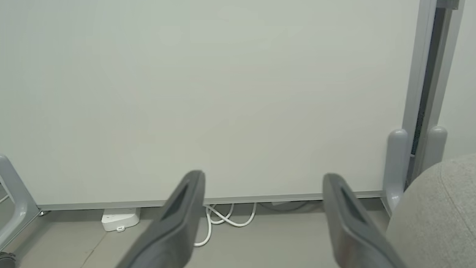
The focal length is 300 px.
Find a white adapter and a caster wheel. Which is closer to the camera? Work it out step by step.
White adapter: pixel (119, 219), depth: about 81.3 cm
Caster wheel: pixel (2, 265), depth: about 70.1 cm
Compare the depths: 70.1 < 81.3
Answer: caster wheel
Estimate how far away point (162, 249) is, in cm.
7.6
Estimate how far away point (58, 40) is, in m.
0.574
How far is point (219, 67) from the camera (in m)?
0.587
